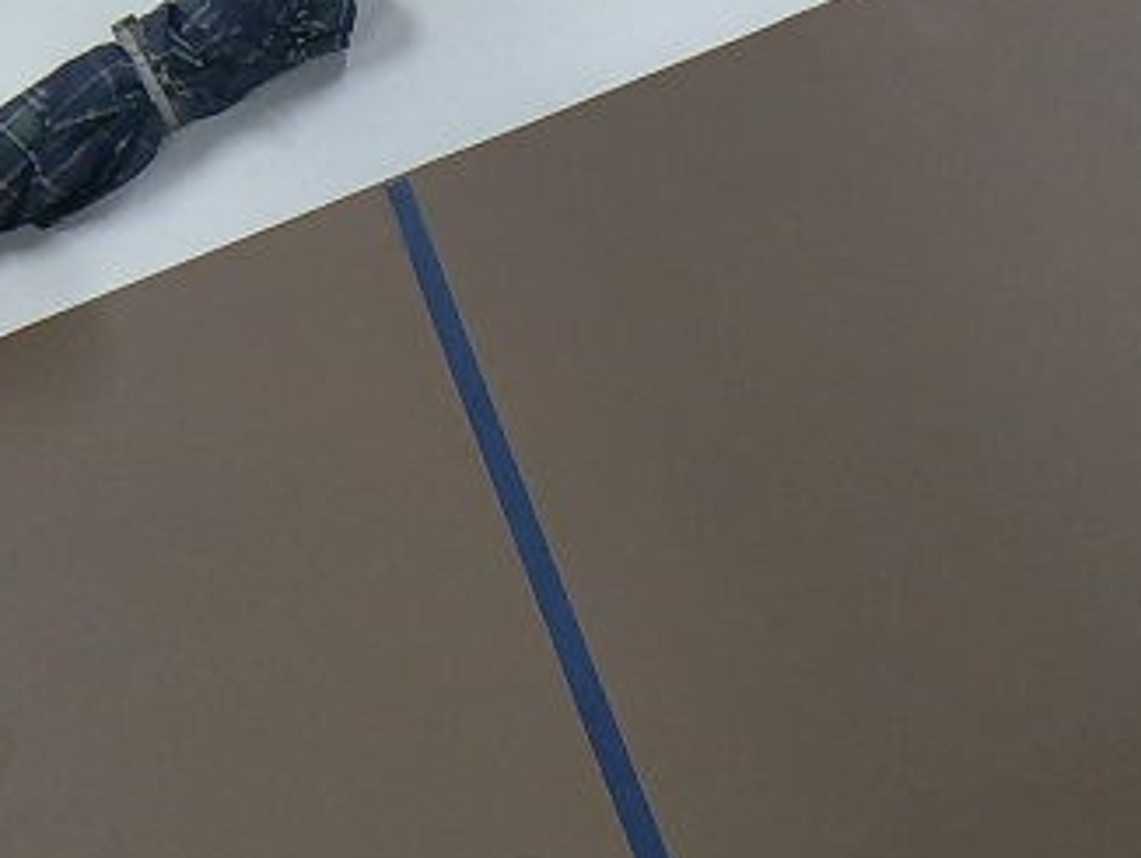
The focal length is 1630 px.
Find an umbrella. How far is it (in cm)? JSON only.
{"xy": [78, 134], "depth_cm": 76.6}
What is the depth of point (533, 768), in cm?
52.3
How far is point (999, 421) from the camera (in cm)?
54.8
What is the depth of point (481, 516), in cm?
56.6
